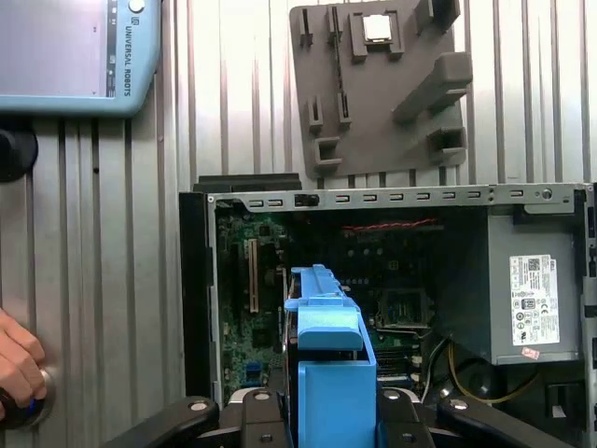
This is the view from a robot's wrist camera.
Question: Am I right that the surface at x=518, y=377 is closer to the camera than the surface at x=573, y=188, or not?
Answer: no

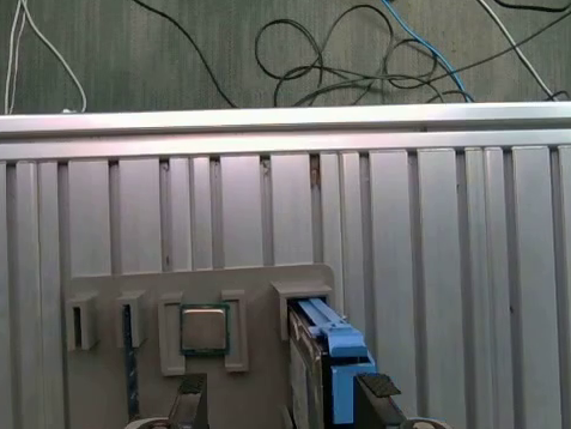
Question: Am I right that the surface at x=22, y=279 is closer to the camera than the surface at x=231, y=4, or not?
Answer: yes

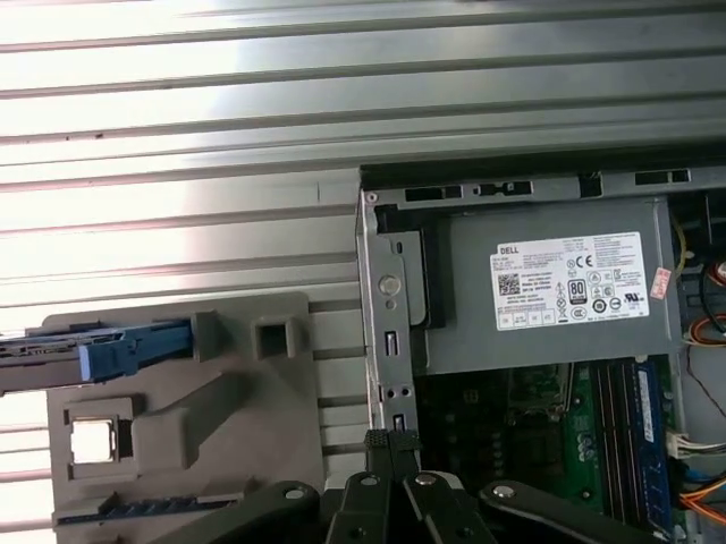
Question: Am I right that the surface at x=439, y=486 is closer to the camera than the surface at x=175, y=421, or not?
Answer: yes

